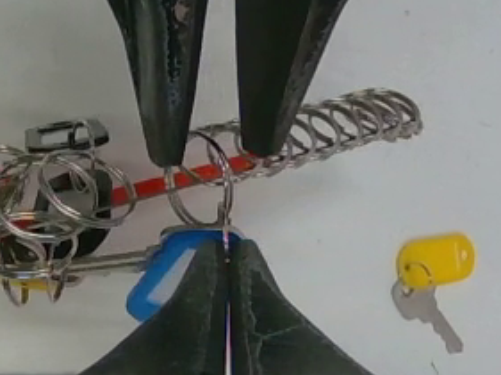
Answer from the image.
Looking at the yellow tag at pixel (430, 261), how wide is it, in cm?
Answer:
2.2cm.
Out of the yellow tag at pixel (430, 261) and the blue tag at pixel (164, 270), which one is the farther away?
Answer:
The yellow tag.
